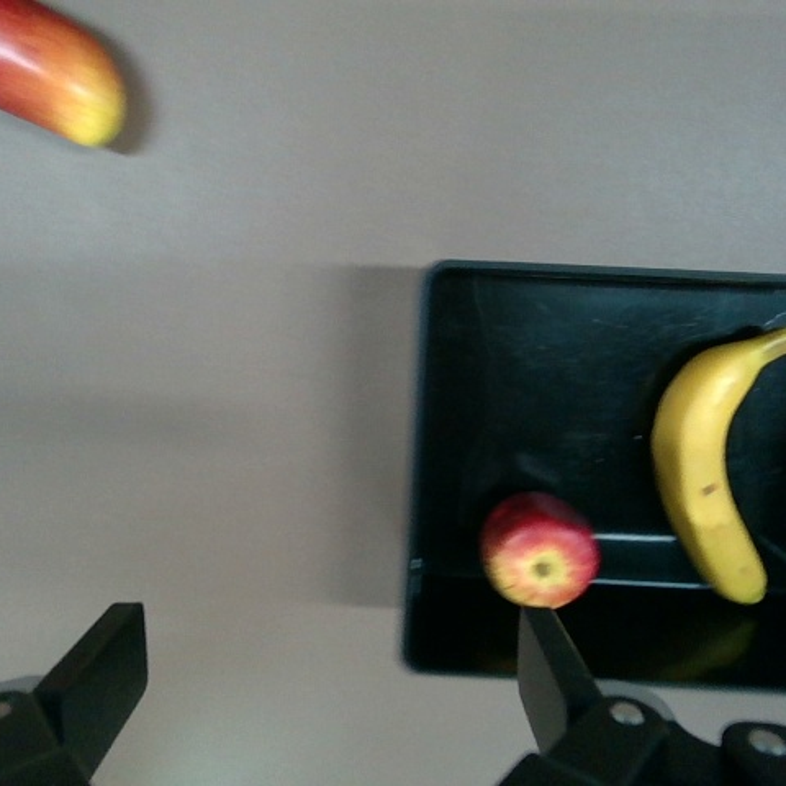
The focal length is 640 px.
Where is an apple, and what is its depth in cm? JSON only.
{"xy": [537, 551], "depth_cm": 39.2}
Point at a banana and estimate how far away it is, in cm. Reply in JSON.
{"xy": [704, 460], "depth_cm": 39.8}
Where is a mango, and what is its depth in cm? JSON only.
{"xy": [28, 69], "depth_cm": 34.6}
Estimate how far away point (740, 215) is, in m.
0.40
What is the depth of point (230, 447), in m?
0.45
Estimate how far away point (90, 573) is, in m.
0.49
